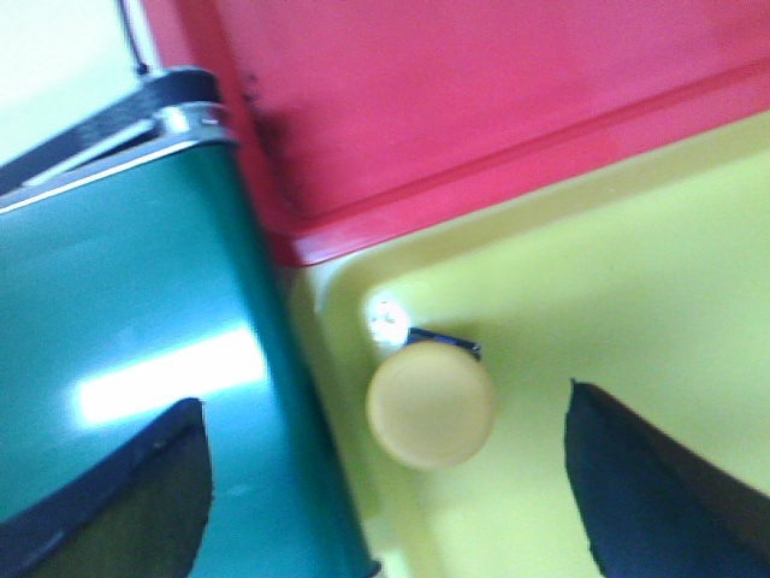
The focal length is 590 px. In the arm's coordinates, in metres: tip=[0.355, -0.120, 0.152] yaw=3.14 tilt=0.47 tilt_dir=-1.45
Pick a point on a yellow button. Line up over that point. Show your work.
Yellow button: at (430, 406)
Going straight down, the gripper lands at: (407, 404)
Gap right in the image ≈ 0.007 m
Gap up in the image ≈ -0.001 m
Image right, in the arm's axes = (cos(yaw), sin(yaw)) = (cos(3.14), sin(3.14)) = (-1.000, 0.002)
Image up, in the arm's axes = (-sin(yaw), cos(yaw)) = (-0.002, -1.000)
Move = gap right × image right + gap up × image up = 0.007 × (-1.000, 0.002) + (-0.001) × (-0.002, -1.000) = (-0.007, 0.001) m
New position = tip + move = (0.355, -0.120) + (-0.007, 0.001) = (0.348, -0.119) m
Distance to move = √((-0.007)² + 0.001²) = 0.007 m
Lined up already (within 0.02 m)? 0.007 < 0.02, so yes
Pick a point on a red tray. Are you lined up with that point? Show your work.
Red tray: at (481, 98)
Going straight down, the gripper lands at: (407, 404)
Gap right in the image ≈ 0.032 m
Gap up in the image ≈ 0.119 m
Image right, in the arm's axes = (cos(yaw), sin(yaw)) = (cos(3.14), sin(3.14)) = (-1.000, 0.002)
Image up, in the arm's axes = (-sin(yaw), cos(yaw)) = (-0.002, -1.000)
Move = gap right × image right + gap up × image up = 0.032 × (-1.000, 0.002) + 0.119 × (-0.002, -1.000) = (-0.032, -0.119) m
New position = tip + move = (0.355, -0.120) + (-0.032, -0.119) = (0.323, -0.239) m
Distance to move = √((-0.032)² + (-0.119)²) = 0.123 m
Lined up (within 0.02 m)? 0.123 ≥ 0.02, so no
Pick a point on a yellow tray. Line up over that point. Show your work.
Yellow tray: at (626, 277)
Going straight down, the gripper lands at: (407, 404)
Gap right in the image ≈ 0.088 m
Gap up in the image ≈ 0.042 m
Image right, in the arm's axes = (cos(yaw), sin(yaw)) = (cos(3.14), sin(3.14)) = (-1.000, 0.002)
Image up, in the arm's axes = (-sin(yaw), cos(yaw)) = (-0.002, -1.000)
Move = gap right × image right + gap up × image up = 0.088 × (-1.000, 0.002) + 0.042 × (-0.002, -1.000) = (-0.088, -0.042) m
New position = tip + move = (0.355, -0.120) + (-0.088, -0.042) = (0.267, -0.162) m
Distance to move = √((-0.088)² + (-0.042)²) = 0.098 m
Lined up already (within 0.02 m)? 0.098 ≥ 0.02, so no
